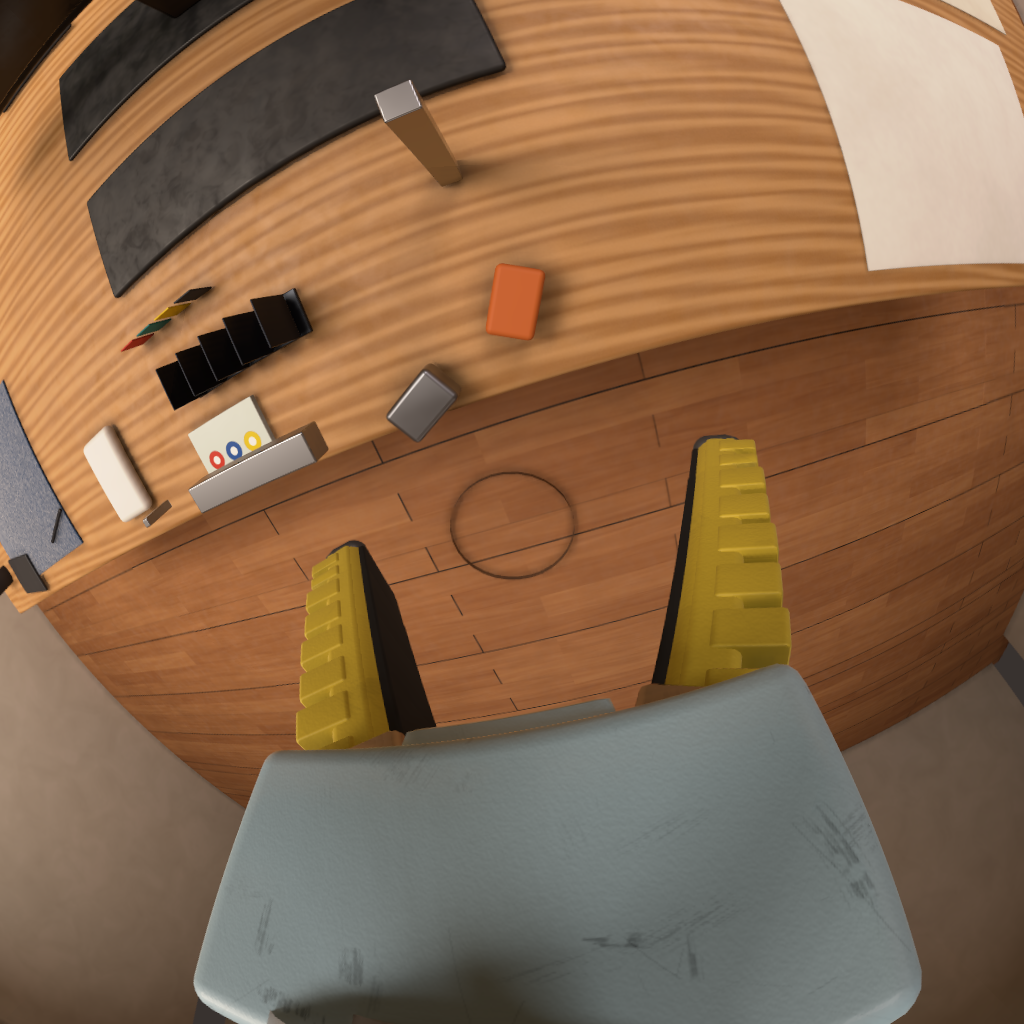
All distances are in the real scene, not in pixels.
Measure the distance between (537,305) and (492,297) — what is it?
5.4cm

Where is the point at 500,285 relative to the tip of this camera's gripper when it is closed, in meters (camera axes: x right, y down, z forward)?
(-0.020, -0.269, 0.331)

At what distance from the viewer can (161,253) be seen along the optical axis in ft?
1.455

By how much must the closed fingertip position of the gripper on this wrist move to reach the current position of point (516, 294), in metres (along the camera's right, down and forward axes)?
(-0.001, -0.260, 0.336)

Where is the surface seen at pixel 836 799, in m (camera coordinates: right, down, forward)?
(0.031, 0.027, 0.028)

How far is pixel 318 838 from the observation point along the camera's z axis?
41mm

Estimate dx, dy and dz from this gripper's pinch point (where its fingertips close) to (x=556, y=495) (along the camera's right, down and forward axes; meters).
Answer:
(0.146, -0.061, 1.368)

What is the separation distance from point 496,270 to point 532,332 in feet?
0.286

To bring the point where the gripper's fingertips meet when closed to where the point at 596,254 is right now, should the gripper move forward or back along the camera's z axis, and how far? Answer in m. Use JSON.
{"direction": "forward", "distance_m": 0.351}

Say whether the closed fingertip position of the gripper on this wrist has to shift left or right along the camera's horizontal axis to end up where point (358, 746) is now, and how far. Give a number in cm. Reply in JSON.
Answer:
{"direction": "left", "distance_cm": 3.2}

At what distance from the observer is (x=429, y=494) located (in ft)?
4.959

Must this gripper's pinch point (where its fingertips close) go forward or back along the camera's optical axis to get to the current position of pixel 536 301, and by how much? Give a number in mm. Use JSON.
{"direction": "forward", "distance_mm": 340}

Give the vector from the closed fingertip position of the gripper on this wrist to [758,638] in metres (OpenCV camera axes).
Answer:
(0.032, 0.014, -0.081)

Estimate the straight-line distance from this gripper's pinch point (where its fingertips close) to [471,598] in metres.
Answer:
1.645

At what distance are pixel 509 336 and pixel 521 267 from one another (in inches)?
3.39

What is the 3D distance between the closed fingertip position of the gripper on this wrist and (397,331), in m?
0.498

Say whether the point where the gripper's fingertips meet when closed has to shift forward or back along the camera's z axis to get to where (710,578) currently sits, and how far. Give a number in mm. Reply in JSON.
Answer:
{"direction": "back", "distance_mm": 66}

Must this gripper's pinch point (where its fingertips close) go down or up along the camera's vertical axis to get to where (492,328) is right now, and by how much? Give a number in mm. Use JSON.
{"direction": "up", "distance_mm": 224}

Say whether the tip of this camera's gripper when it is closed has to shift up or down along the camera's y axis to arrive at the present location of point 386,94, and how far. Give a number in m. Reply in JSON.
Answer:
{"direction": "up", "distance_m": 0.306}

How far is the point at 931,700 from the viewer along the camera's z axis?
2469mm
